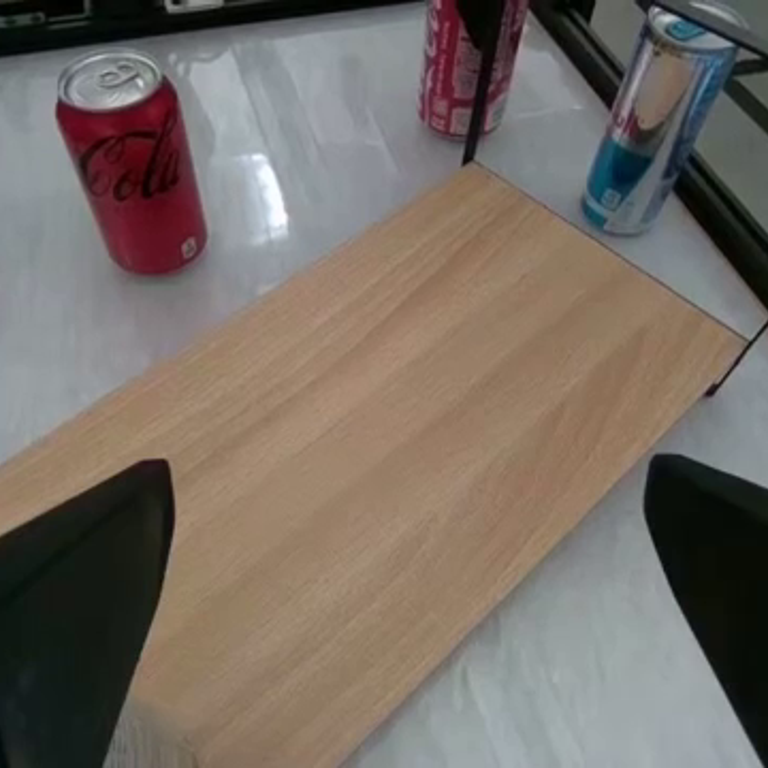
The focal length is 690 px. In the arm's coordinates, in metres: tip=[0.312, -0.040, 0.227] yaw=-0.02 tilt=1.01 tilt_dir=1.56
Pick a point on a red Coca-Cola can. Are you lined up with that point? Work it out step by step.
Red Coca-Cola can: at (118, 114)
Where the gripper would land if it went straight down: (373, 739)
Error right in the image ~ -0.126 m
Error up in the image ~ 0.271 m
Image right, in the arm's axes = (cos(yaw), sin(yaw)) = (cos(-0.02), sin(-0.02)) = (1.000, -0.020)
Image up, in the arm's axes = (-sin(yaw), cos(yaw)) = (0.020, 1.000)
Move = error right * image right + error up * image up = -0.126 * (1.000, -0.020) + 0.271 * (0.020, 1.000) = (-0.121, 0.274) m
Target = tip + move = (0.312, -0.040) + (-0.121, 0.274) = (0.191, 0.234) m
Distance to move = sqrt((-0.121)**2 + 0.274**2) = 0.300 m
Lined up (within 0.02 m)? 0.300 >= 0.02, so no
